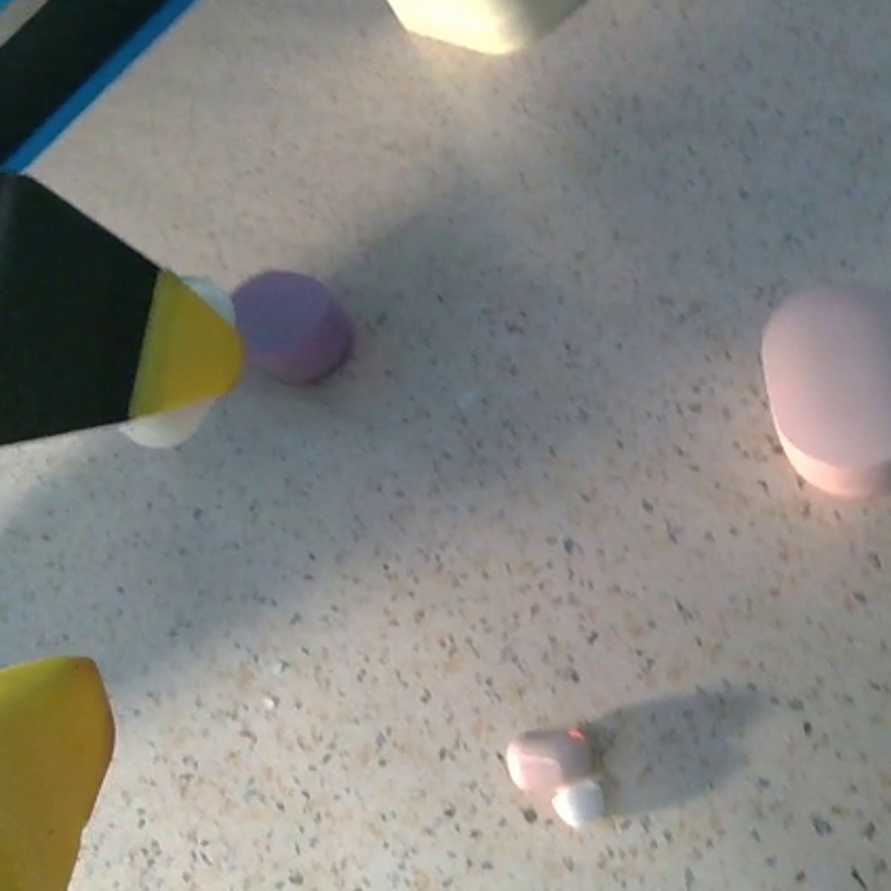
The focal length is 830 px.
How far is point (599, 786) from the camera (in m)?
0.208
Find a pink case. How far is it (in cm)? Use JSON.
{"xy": [849, 388], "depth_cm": 21.2}
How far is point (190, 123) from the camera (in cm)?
50.9
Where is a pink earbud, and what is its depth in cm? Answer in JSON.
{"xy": [555, 767], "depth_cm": 20.3}
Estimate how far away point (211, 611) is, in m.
0.290
